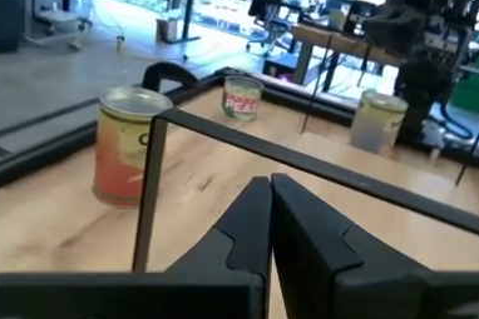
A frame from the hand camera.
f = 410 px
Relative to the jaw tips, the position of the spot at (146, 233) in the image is lower.
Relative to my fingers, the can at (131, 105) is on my left.
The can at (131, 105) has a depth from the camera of 388 mm.
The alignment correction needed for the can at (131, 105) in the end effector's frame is 107 mm to the left and 62 mm down.
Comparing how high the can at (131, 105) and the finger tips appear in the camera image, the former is higher.
